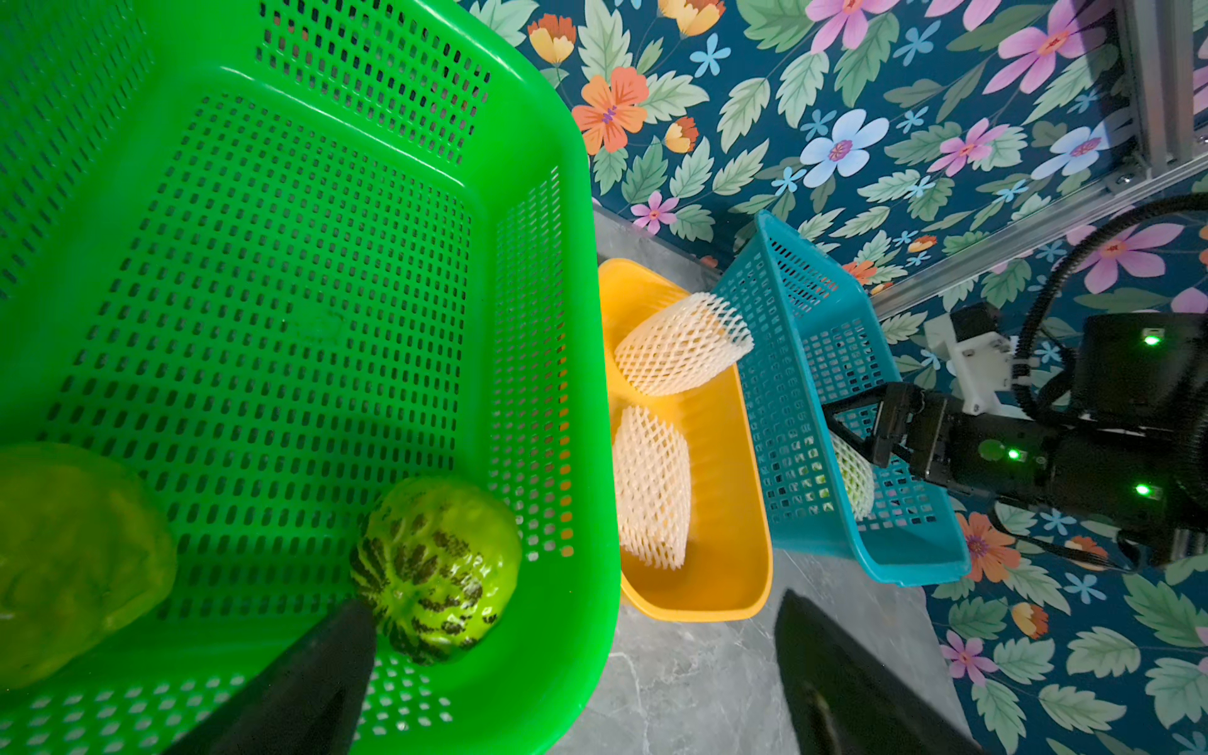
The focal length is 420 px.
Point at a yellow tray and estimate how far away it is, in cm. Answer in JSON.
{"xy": [718, 582], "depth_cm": 31.5}
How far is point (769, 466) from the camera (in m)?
0.398
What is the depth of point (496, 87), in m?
0.295
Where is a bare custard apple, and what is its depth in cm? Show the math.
Position in the image: (438, 569)
Edges: (368, 517), (502, 614)
Apparent span = sqrt((502 - 368)**2 + (614 - 517)**2) = 165 px
Real span ~ 6.9 cm
Distance from the camera = focal length * real span / apparent span = 420 * 6.9 / 165 = 17.6 cm
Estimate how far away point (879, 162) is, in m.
0.479
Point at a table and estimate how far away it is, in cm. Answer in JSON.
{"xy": [686, 692], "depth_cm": 30.4}
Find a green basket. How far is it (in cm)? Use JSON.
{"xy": [275, 275], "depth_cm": 23.7}
